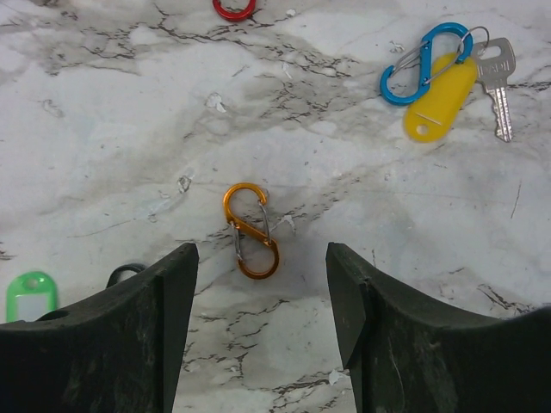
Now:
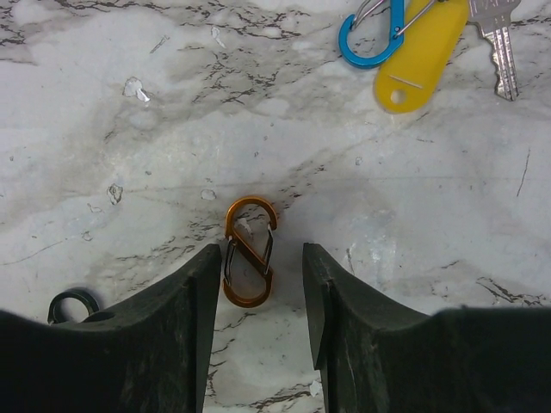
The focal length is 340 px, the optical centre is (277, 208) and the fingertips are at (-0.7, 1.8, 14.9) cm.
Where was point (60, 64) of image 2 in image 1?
[159, 77]
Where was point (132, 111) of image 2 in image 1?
[210, 119]
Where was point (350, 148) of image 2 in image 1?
[382, 166]
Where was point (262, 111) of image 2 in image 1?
[314, 130]
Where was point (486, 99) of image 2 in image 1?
[488, 139]
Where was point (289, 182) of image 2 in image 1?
[330, 189]
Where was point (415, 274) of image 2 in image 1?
[427, 277]
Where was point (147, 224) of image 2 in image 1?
[207, 213]
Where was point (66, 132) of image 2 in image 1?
[153, 130]
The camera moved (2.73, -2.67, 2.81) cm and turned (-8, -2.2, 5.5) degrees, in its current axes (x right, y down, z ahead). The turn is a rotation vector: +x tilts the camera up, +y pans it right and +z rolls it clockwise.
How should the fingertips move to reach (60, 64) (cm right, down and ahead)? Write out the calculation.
In image 1: (159, 77)
Lens distortion: small
Without the rotation = (159, 77) rotated by (8, 2.2, -5.5) degrees = (151, 34)
Parallax in x = 151 − 60 = 91 px
Pixels from centre = 151 − 277 = -126 px
Depth = (focal length × move right − pixels from centre × move ahead) / parallax = (340 × 2.73 − (-126) × 2.81) / 91 = (928.2 − (-354.06)) / 91 = 1282.26 / 91 = 14.1 cm
Right of the camera = (x − centre x) × depth / focal length = (60 − 277) × 14.1 / 340 = -9.0 cm
Down from the camera = (y − centre y) × depth / focal length = (64 − 208) × 14.1 / 340 = -6.0 cm
From the fingertips = (right, down, depth) − fingertips = (-9.0, -6.0, 14.1) − (-0.7, 1.8, 14.9) = (-8.3, -7.8, -0.8) cm
Would closing now pinch that exact spot? no
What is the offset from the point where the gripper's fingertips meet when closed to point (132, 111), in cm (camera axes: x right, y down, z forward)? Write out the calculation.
In image 1: (210, 119)
Lens distortion: small
Without the rotation = (210, 119) rotated by (8, 2.2, -5.5) degrees = (210, 74)
Parallax in x = 210 − 132 = 78 px
Pixels from centre = 210 − 277 = -67 px
Depth = (focal length × move right − pixels from centre × move ahead) / parallax = (340 × 2.73 − (-67) × 2.81) / 78 = (928.2 − (-188.27)) / 78 = 1116.47 / 78 = 14.3 cm
Right of the camera = (x − centre x) × depth / focal length = (132 − 277) × 14.3 / 340 = -6.1 cm
Down from the camera = (y − centre y) × depth / focal length = (111 − 208) × 14.3 / 340 = -4.1 cm
From the fingertips = (right, down, depth) − fingertips = (-6.1, -4.1, 14.3) − (-0.7, 1.8, 14.9) = (-5.4, -5.9, -0.6) cm
Would closing now pinch that exact spot? no
